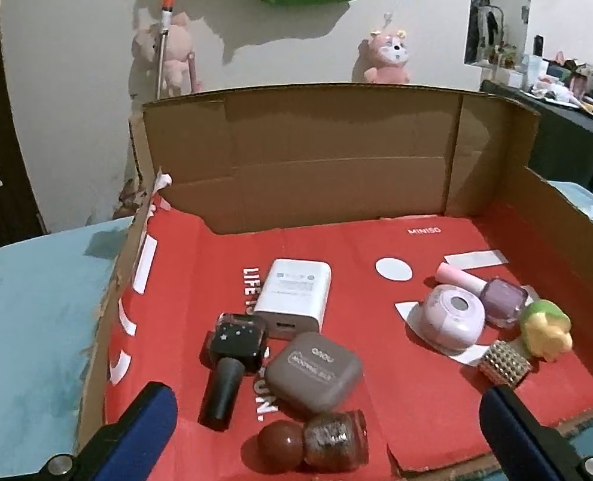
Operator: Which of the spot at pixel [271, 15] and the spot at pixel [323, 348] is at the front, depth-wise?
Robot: The spot at pixel [323, 348].
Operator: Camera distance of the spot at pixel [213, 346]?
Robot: Around 213 mm.
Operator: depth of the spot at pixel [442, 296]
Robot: Around 237 mm.
